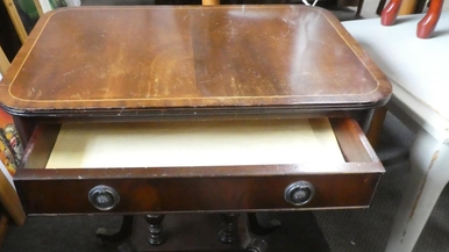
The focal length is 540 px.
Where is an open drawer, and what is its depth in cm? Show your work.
Pixel: (197, 167)
Edge pixels: (19, 171), (378, 164)
Apparent span = √((378 - 19)² + (171 - 164)²) = 359 px
Physical span ≈ 58.5 cm
Distance from the camera = focal length · physical span / apparent span = 540 · 58.5 / 359 = 88.0 cm
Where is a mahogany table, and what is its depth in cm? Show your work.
Pixel: (192, 128)
Edge pixels: (21, 131), (384, 103)
Apparent span = √((384 - 21)² + (131 - 103)²) = 364 px
Physical span ≈ 62.2 cm
Distance from the camera = focal length · physical span / apparent span = 540 · 62.2 / 364 = 92.3 cm
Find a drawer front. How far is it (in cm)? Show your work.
Pixel: (200, 182)
Edge pixels: (19, 186), (378, 179)
Apparent span = √((378 - 19)² + (186 - 179)²) = 359 px
Physical span ≈ 57.0 cm
Distance from the camera = focal length · physical span / apparent span = 540 · 57.0 / 359 = 85.7 cm
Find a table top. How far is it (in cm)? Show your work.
Pixel: (189, 64)
Edge pixels: (11, 67), (373, 64)
Apparent span = √((373 - 11)² + (67 - 64)²) = 362 px
Physical span ≈ 63.8 cm
Distance from the camera = focal length · physical span / apparent span = 540 · 63.8 / 362 = 95.2 cm
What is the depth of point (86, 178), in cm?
83.6
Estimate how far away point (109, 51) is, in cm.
99.3
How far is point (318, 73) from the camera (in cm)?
93.7
